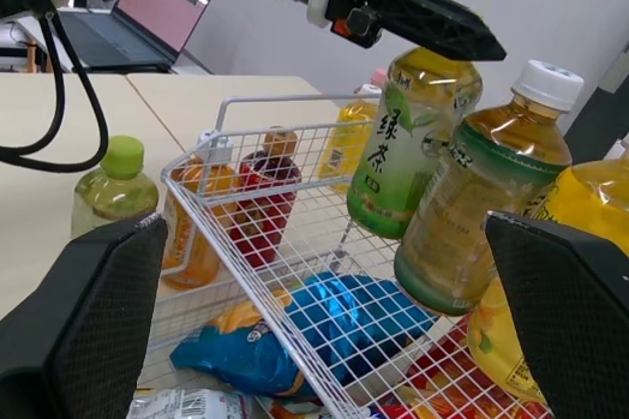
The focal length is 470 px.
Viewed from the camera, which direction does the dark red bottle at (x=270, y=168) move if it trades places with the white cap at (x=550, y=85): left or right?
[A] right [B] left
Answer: [A]
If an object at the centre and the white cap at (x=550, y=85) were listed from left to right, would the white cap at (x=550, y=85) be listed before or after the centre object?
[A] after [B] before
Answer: [A]
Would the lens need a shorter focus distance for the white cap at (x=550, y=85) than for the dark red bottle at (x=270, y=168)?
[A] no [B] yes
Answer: [B]
